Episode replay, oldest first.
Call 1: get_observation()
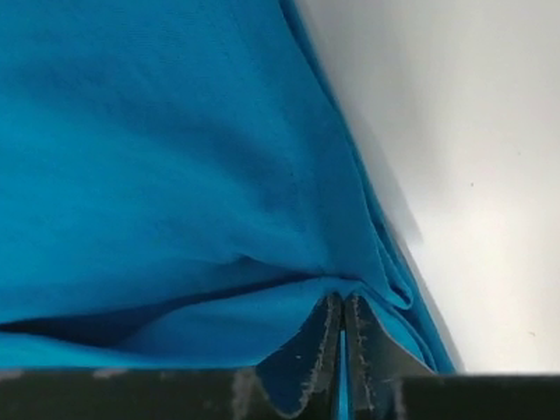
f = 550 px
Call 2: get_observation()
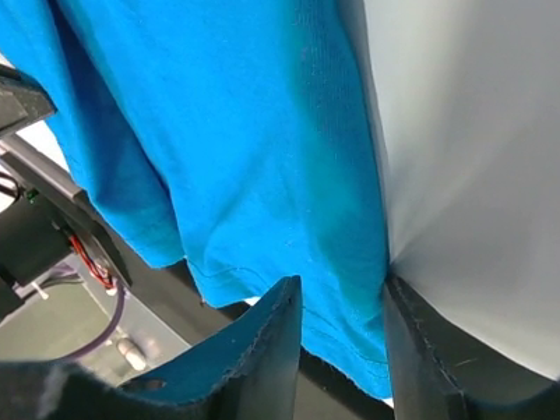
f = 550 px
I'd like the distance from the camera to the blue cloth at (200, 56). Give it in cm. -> The camera is separated from the blue cloth at (200, 56) by 15.2 cm.
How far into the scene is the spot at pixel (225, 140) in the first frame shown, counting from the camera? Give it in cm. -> The estimated depth of the spot at pixel (225, 140) in the first frame shown from the camera is 18.5 cm.
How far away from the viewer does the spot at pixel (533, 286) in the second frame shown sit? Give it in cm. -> The spot at pixel (533, 286) in the second frame shown appears at a camera distance of 12.4 cm.
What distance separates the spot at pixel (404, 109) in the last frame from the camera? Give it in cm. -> From where the picture was taken, the spot at pixel (404, 109) in the last frame is about 12.4 cm away.
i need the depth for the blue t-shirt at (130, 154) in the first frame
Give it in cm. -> From where the picture was taken, the blue t-shirt at (130, 154) in the first frame is about 19.6 cm away.
